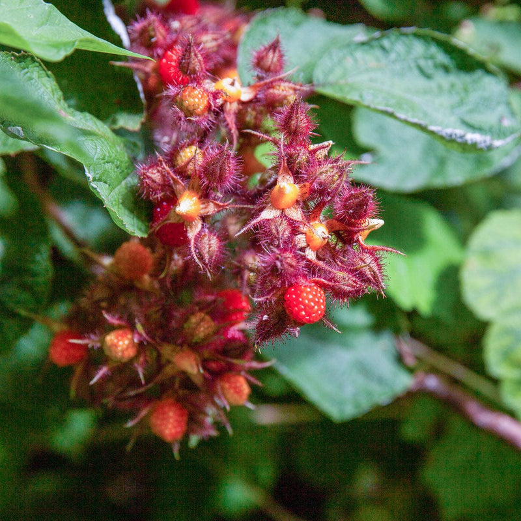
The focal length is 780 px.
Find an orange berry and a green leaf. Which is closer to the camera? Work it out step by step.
Orange berry: pixel (168, 420), depth ≈ 21.1 cm
Green leaf: pixel (342, 370), depth ≈ 28.2 cm
Comparison: 21.1 < 28.2
Answer: orange berry
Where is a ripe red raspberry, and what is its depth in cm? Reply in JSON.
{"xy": [168, 228], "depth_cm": 20.1}
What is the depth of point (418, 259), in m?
0.295
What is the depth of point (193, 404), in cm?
21.5
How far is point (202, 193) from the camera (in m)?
0.193
